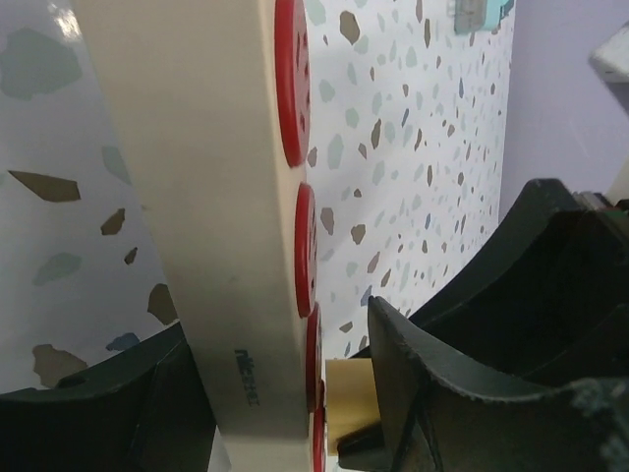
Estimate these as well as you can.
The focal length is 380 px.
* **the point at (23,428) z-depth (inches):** 1.8
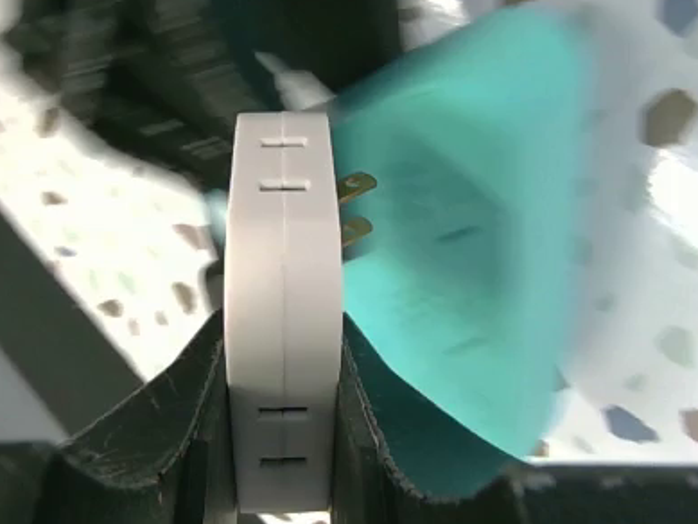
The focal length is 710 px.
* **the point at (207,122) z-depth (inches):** 6.3
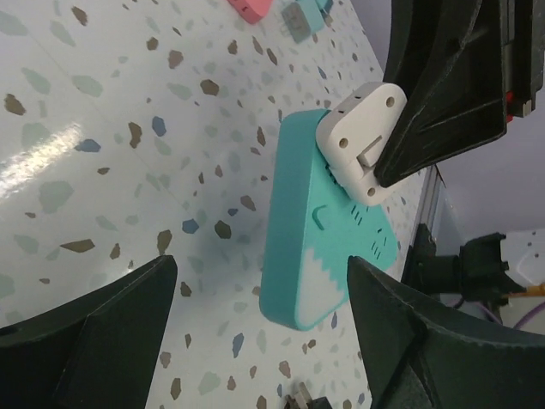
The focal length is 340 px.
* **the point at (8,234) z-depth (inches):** 7.2
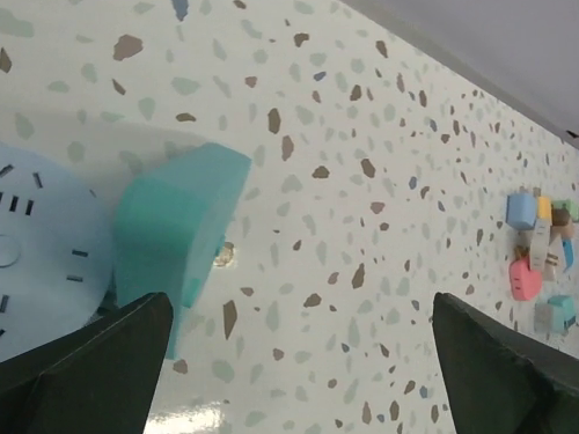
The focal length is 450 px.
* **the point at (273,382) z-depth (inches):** 13.2
